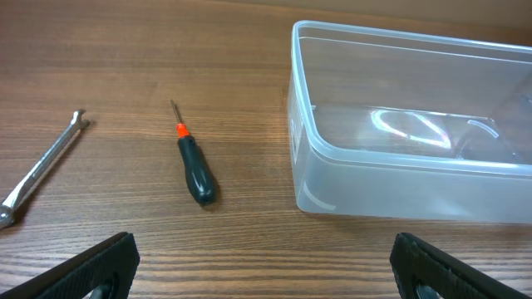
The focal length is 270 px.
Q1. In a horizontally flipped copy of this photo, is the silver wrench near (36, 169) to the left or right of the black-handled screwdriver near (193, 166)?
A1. Right.

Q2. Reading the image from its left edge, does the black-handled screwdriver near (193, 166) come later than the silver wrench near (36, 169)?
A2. Yes.

